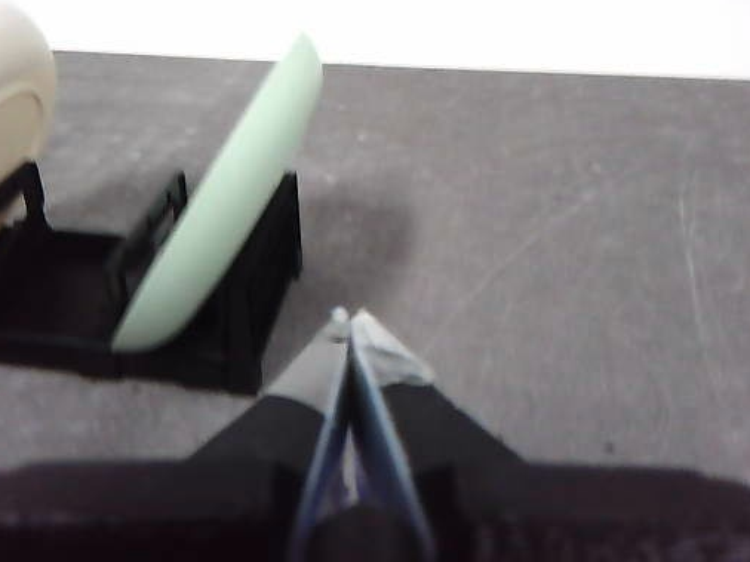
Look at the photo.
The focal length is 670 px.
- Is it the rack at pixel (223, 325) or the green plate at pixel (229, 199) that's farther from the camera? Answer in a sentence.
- Of the pair the rack at pixel (223, 325) and the green plate at pixel (229, 199), the one farther out is the rack.
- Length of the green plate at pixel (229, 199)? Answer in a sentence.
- Taking its longest dimension, the green plate at pixel (229, 199) measures about 16.6 cm.
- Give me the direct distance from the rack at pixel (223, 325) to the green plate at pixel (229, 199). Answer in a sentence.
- The real-world distance between the rack at pixel (223, 325) and the green plate at pixel (229, 199) is approximately 9.6 cm.
